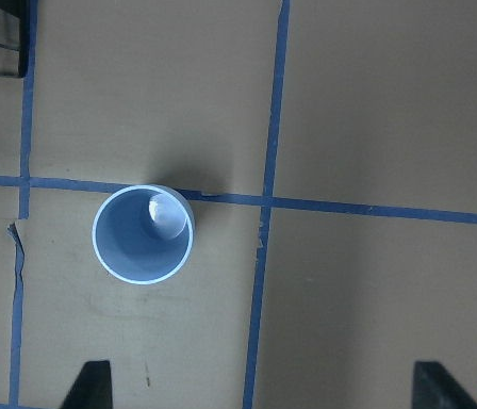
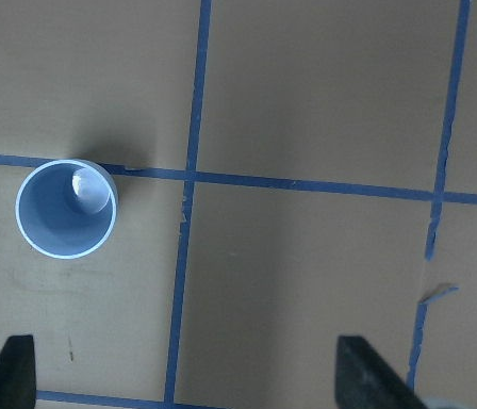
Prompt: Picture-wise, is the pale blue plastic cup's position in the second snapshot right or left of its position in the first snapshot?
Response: Left

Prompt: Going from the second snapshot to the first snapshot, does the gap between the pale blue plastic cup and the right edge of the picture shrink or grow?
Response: Shrink

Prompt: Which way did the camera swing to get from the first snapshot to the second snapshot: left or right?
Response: Right

